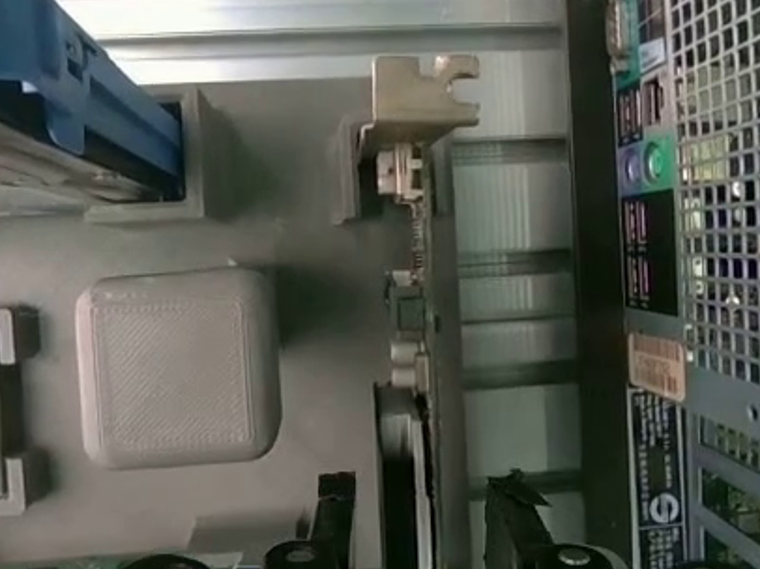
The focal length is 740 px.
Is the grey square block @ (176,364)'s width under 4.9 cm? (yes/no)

Yes.

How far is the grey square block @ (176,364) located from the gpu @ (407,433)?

Straight line: 84 mm.

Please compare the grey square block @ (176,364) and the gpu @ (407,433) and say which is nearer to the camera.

Looks like the grey square block.

